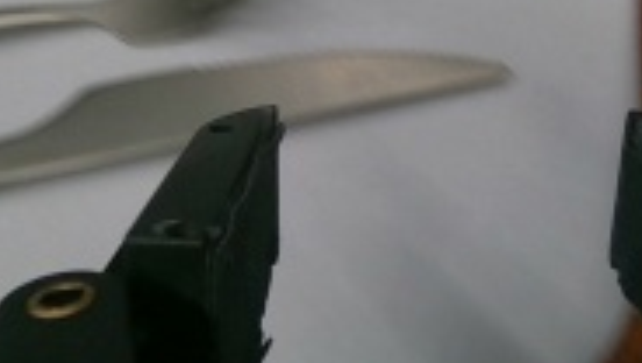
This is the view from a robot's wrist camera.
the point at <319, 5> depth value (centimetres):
18
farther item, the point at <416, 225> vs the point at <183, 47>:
point at <183, 47>
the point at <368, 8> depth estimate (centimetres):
18
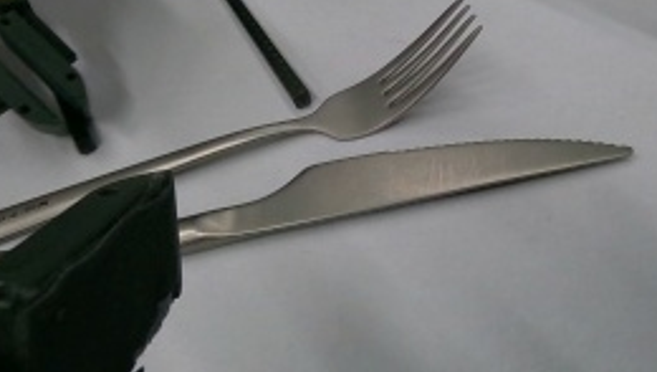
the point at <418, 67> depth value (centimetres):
19
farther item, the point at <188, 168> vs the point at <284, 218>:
point at <188, 168>
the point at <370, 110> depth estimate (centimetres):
18
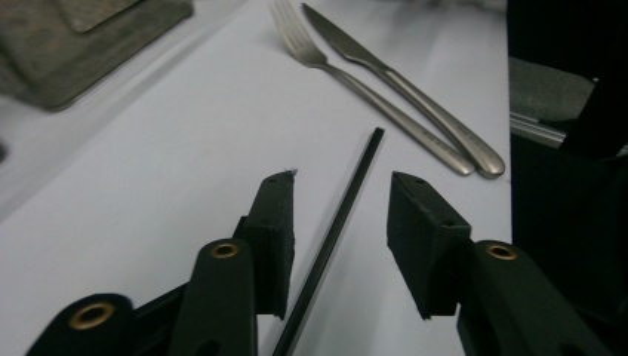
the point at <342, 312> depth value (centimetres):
14
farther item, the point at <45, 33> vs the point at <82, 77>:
point at <82, 77>
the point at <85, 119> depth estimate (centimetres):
19
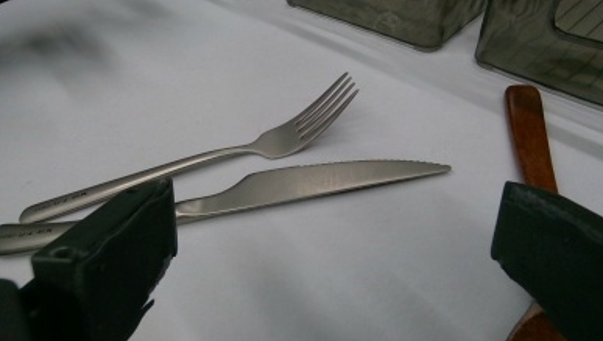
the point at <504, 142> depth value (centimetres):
16
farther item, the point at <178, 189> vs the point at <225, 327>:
point at <178, 189>
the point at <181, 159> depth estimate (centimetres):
19
